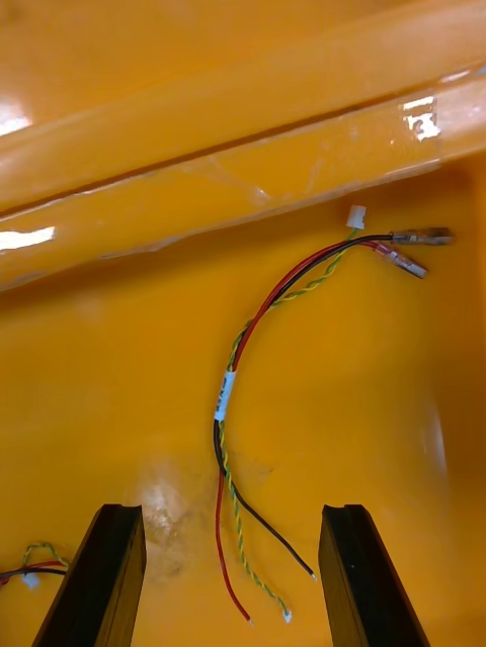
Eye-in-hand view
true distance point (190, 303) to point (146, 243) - 7 cm
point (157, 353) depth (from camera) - 17 cm
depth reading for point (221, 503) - 19 cm
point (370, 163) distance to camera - 9 cm
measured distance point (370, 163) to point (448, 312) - 10 cm
